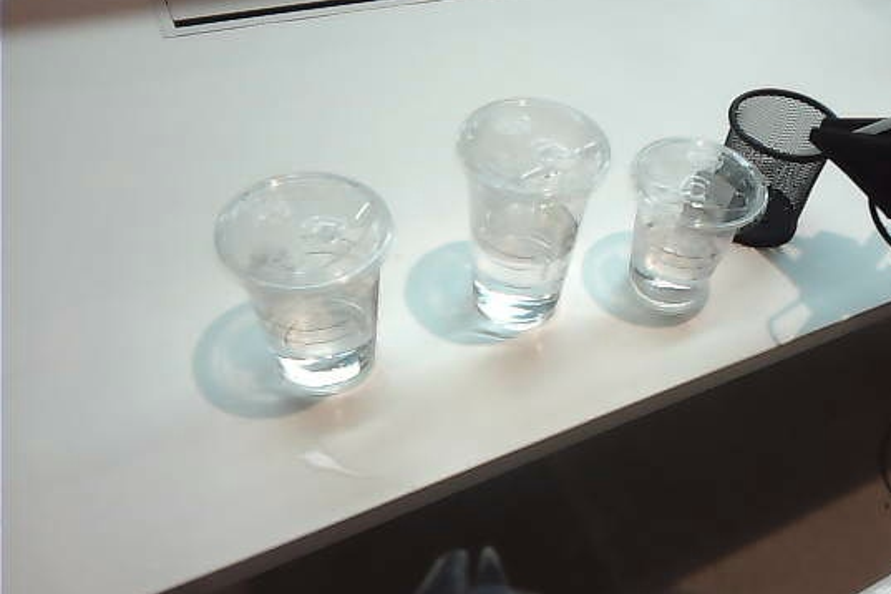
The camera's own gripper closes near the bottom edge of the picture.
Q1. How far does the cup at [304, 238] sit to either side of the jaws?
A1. That's 130 millimetres to the left.

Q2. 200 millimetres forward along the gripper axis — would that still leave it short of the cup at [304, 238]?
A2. yes

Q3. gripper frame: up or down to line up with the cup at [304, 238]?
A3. You'd move down.

